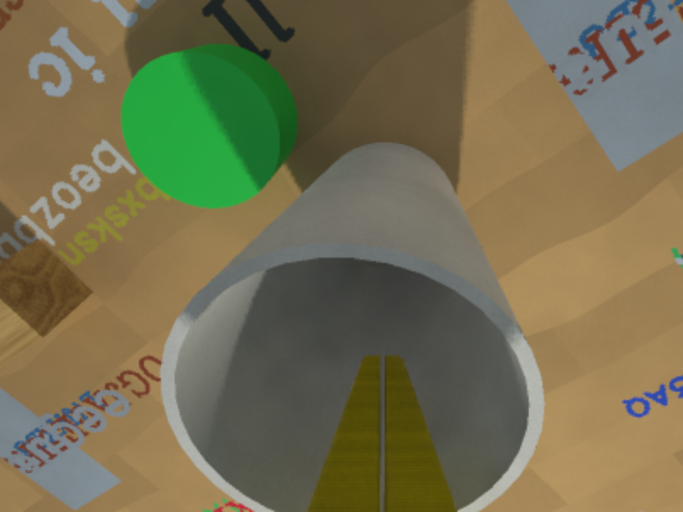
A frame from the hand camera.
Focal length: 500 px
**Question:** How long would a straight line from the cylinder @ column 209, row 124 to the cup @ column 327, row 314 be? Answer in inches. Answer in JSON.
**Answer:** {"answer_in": 3.0}

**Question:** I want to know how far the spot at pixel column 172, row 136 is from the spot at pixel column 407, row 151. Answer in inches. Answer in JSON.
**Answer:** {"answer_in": 3.2}

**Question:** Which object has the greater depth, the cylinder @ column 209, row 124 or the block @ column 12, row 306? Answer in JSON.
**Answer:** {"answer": "block"}

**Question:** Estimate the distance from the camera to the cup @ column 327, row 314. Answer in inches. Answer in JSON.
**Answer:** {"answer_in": 7.1}

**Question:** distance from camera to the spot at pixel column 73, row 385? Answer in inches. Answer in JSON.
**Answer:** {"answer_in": 10.8}

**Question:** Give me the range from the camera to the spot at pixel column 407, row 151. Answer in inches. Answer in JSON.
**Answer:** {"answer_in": 6.9}

